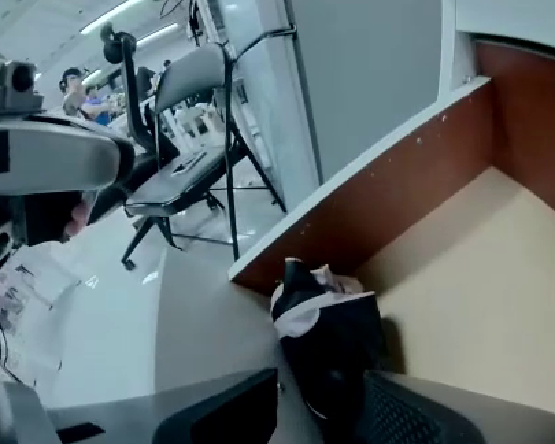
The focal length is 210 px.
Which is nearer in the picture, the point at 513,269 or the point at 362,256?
the point at 513,269

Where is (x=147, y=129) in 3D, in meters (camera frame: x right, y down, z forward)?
(-0.645, -0.471, 0.982)

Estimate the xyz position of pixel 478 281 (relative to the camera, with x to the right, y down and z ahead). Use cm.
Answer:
(16.3, 4.1, 11.6)

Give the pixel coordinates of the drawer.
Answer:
(543, 287)

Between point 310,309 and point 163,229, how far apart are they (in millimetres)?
981

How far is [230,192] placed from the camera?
68.3 centimetres

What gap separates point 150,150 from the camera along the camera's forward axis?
3.161 feet

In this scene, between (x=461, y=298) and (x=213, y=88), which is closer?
(x=461, y=298)

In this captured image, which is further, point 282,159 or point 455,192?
point 282,159

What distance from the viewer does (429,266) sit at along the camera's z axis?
0.153 metres

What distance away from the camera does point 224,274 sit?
0.564 ft

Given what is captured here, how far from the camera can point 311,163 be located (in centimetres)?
48.4

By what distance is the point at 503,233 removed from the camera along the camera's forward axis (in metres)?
0.118

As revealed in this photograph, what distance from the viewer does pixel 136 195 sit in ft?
2.420

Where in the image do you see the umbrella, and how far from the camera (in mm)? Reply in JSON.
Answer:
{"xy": [328, 341], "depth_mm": 122}

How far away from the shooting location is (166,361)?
0.092m

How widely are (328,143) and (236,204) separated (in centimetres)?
83.7

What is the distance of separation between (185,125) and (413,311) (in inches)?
120.54

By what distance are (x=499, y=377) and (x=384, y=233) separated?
158 millimetres
